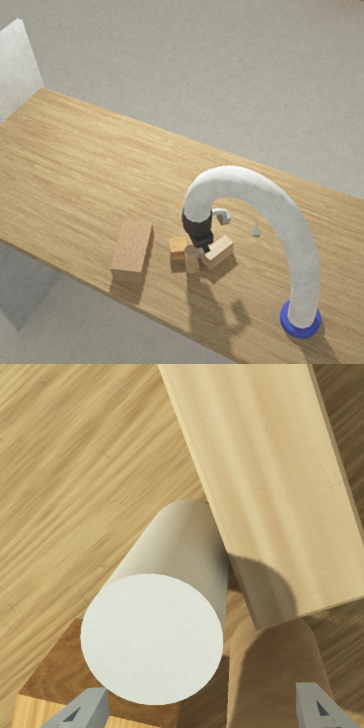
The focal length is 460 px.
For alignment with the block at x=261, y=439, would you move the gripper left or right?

right

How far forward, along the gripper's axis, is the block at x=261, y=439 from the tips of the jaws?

1.4 cm

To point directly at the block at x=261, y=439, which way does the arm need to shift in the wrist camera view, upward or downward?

up

